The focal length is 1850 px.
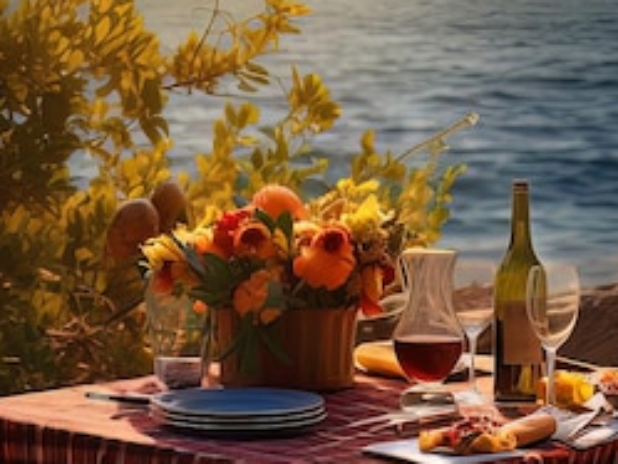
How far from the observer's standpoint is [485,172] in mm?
26856

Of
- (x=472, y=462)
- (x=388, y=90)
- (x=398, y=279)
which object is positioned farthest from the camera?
(x=388, y=90)

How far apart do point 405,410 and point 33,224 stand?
2.38m

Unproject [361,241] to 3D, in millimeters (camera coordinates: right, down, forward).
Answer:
(124, 24, 4405)

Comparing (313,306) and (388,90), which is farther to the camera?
(388,90)

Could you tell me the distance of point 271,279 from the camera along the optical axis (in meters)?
4.29

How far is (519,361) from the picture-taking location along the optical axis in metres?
4.35

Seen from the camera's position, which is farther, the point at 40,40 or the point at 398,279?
the point at 40,40

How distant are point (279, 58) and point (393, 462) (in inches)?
1206

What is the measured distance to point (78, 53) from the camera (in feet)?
22.3

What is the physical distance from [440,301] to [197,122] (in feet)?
87.6

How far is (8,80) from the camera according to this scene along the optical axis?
6647mm

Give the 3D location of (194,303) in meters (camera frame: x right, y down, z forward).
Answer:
(-0.27, 0.17, 4.41)

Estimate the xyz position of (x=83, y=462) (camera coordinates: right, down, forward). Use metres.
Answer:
(-0.50, 0.51, 4.13)

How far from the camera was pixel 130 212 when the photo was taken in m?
5.30

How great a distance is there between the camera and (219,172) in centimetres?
726

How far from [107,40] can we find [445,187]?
145 centimetres

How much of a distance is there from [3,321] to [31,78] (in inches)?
38.3

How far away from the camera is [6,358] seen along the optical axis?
6212mm

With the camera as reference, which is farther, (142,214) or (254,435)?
(142,214)

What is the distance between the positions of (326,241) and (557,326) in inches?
22.4

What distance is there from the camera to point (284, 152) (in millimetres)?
7235

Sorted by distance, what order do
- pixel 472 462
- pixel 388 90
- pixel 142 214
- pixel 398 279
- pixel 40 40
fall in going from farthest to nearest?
1. pixel 388 90
2. pixel 40 40
3. pixel 142 214
4. pixel 398 279
5. pixel 472 462
